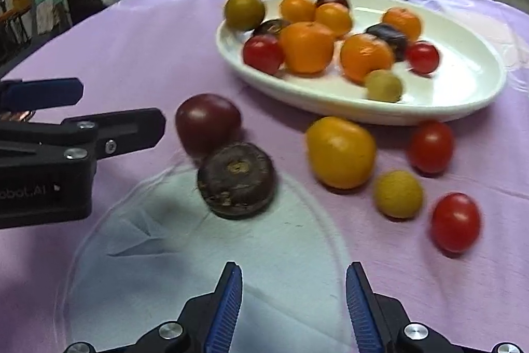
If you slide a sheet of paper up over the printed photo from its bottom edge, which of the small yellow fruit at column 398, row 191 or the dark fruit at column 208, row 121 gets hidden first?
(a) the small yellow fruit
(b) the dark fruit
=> (a) the small yellow fruit
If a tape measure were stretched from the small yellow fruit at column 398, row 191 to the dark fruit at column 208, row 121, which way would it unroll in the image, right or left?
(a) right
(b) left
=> (b) left
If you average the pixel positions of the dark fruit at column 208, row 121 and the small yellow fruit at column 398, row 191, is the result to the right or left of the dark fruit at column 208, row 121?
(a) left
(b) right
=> (b) right
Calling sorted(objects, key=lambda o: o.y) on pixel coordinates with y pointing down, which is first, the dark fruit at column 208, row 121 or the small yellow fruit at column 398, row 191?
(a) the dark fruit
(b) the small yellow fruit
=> (a) the dark fruit
